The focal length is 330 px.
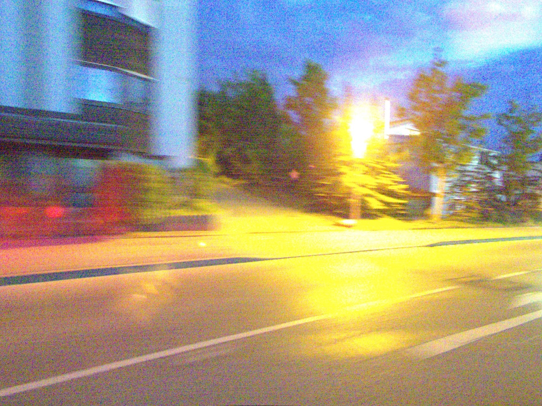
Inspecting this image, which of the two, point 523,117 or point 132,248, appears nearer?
point 132,248

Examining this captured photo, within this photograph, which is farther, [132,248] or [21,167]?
[21,167]

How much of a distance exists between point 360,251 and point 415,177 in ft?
78.8

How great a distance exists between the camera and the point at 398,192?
16675 millimetres

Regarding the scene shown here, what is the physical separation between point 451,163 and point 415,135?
2848 millimetres

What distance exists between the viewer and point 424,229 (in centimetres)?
1556

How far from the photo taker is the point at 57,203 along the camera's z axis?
8.35 metres

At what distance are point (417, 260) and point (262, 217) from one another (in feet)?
22.6

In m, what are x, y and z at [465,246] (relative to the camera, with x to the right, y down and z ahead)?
(6.86, 1.47, 11.96)

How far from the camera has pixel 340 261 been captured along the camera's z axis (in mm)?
8417

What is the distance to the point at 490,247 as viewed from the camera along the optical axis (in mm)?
12064

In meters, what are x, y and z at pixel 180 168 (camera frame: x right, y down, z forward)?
(-3.08, -1.12, 11.23)

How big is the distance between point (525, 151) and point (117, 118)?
22214 millimetres

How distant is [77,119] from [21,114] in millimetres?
1408

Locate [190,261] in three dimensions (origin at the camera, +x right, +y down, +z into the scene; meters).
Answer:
(-1.73, 1.21, 7.10)

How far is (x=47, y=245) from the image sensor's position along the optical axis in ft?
25.3

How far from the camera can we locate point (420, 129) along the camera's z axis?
661 inches

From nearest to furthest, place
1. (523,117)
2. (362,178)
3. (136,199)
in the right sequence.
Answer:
(136,199) → (362,178) → (523,117)

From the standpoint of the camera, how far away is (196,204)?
11.8 metres

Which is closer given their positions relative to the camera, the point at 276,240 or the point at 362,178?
the point at 276,240

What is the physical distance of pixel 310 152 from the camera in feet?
58.8

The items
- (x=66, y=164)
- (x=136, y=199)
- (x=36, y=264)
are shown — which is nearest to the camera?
(x=36, y=264)

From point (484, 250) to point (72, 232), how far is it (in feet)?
41.8
